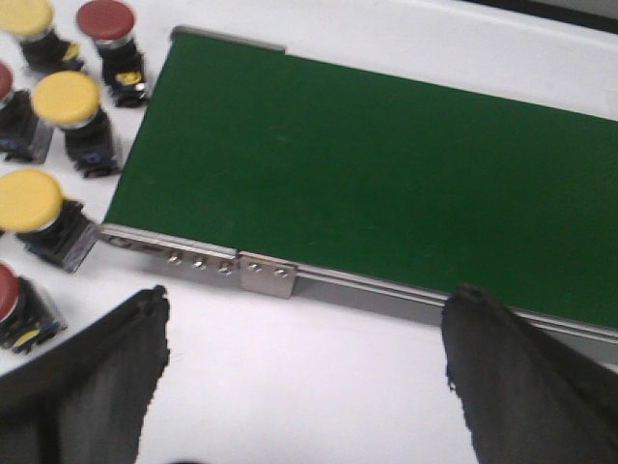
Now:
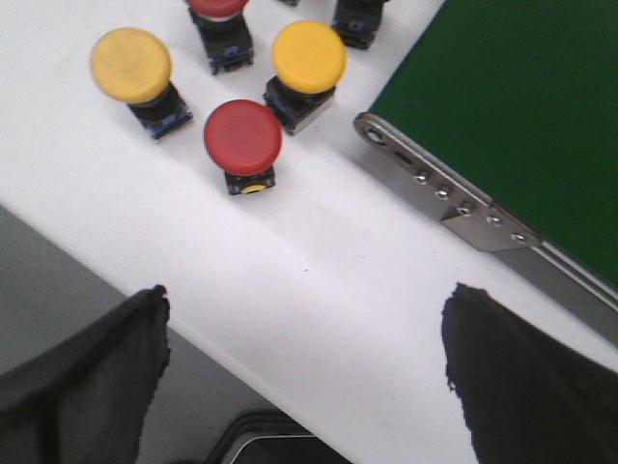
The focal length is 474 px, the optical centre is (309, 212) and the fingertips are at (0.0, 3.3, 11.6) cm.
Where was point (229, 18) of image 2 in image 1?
out of view
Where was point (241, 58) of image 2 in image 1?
out of view
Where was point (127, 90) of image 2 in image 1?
out of view
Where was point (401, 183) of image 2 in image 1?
[189, 271]
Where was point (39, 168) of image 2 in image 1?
out of view
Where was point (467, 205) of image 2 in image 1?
[225, 264]
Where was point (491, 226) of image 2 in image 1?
[256, 273]
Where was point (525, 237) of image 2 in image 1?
[284, 269]
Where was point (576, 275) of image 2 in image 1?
[343, 281]
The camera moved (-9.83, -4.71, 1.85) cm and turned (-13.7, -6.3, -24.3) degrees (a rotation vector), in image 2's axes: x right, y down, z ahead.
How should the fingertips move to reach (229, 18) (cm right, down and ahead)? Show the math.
Match in image 1: out of view, so can't triangulate
Depth ≈ 25.2 cm
Right of the camera = (x - centre x) · depth / focal length = (229 - 309) · 25.2 / 474 = -4.3 cm
Down from the camera = (y - centre y) · depth / focal length = (18 - 212) · 25.2 / 474 = -10.3 cm
Offset = (right, down, depth) - fingertips = (-4.3, -10.3, 25.2) - (0.0, 3.3, 11.6) = (-4.3, -13.6, 13.6) cm
Between the fingers? no
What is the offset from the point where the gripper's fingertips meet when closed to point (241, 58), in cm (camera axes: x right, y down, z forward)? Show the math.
Match in image 1: out of view, so can't triangulate
Depth ≈ 29.8 cm
Right of the camera = (x - centre x) · depth / focal length = (241 - 309) · 29.8 / 474 = -4.3 cm
Down from the camera = (y - centre y) · depth / focal length = (58 - 212) · 29.8 / 474 = -9.7 cm
Offset = (right, down, depth) - fingertips = (-4.3, -9.7, 29.8) - (0.0, 3.3, 11.6) = (-4.3, -13.0, 18.2) cm
Between the fingers? no
